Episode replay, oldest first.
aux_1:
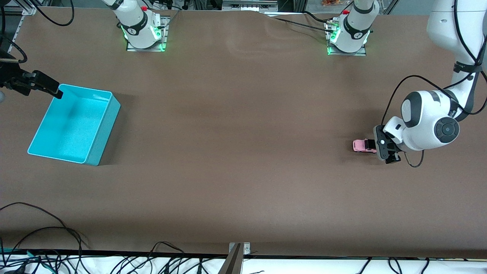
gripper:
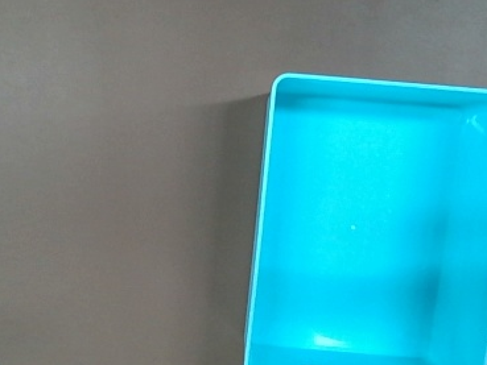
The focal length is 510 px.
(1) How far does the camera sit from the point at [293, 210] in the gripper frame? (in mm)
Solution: 595 mm
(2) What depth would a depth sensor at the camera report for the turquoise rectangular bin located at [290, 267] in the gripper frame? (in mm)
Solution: 603 mm
